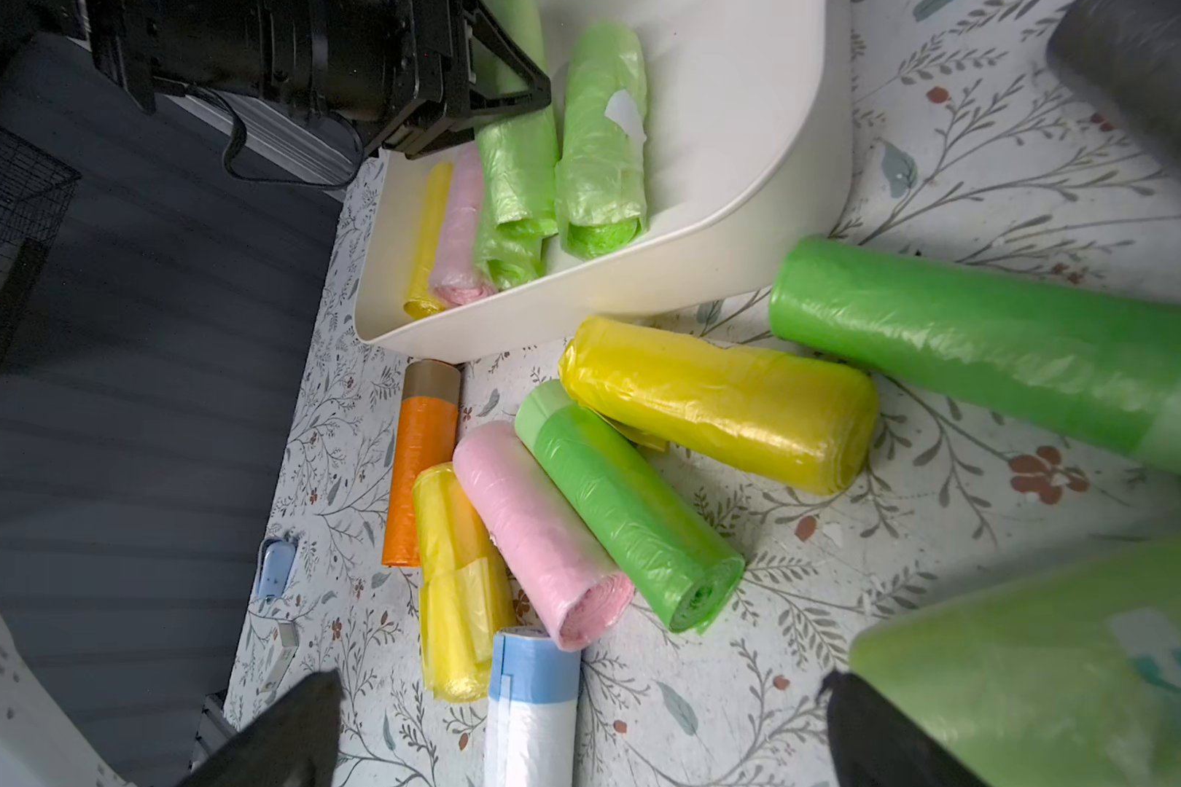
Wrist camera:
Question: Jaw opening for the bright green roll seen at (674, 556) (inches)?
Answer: 1.6 in

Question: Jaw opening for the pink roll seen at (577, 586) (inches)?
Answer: 1.8 in

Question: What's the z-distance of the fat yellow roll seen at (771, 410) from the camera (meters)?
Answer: 0.191 m

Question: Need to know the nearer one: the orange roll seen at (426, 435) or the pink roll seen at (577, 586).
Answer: the pink roll

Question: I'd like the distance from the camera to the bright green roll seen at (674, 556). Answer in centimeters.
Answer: 20.4 cm

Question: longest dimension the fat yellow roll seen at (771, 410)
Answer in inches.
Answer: 5.8 in

